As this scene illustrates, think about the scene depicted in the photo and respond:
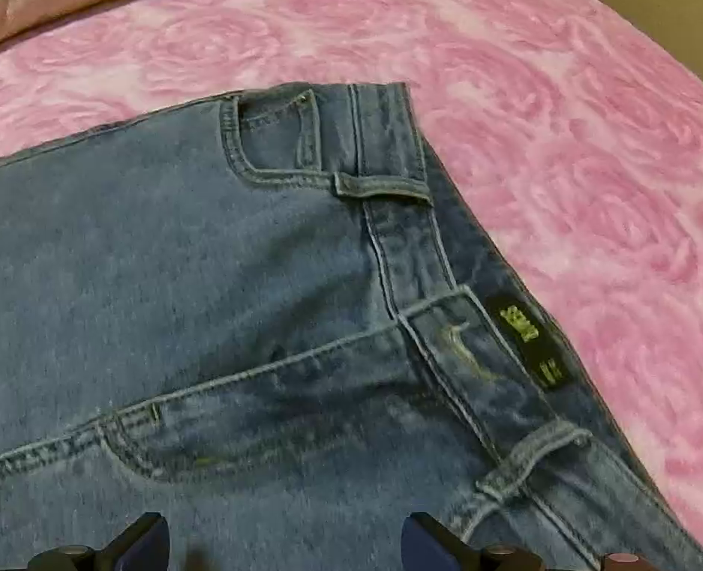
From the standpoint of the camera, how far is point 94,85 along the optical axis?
37.3cm

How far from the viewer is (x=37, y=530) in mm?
158

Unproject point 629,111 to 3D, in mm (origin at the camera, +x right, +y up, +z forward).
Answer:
(214, 141, 381)

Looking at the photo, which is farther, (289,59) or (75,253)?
(289,59)

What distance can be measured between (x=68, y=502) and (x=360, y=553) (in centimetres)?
10.4

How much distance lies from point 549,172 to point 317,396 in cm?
21.4

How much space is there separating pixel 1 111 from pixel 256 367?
32.0 centimetres

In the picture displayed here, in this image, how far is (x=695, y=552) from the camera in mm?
169

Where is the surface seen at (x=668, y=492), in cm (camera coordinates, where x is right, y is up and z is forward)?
(14.4, -8.3, 20.8)

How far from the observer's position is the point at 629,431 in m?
0.225

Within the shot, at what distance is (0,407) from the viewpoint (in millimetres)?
190

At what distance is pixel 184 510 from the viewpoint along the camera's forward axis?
0.568 ft

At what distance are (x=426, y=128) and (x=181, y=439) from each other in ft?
0.807

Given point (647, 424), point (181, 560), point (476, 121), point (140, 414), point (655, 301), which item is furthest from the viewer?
point (476, 121)

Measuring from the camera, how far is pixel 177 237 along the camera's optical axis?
0.826 ft

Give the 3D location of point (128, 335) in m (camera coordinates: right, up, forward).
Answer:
(-0.090, -0.019, 0.216)

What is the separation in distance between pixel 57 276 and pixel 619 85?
1.392ft

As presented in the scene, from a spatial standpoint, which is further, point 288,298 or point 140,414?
point 288,298

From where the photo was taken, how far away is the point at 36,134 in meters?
0.337

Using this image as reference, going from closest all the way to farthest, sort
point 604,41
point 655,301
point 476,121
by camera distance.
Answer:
1. point 655,301
2. point 476,121
3. point 604,41

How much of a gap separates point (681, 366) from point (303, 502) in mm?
201

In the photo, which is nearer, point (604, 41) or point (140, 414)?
point (140, 414)

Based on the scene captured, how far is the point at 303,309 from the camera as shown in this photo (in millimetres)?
230
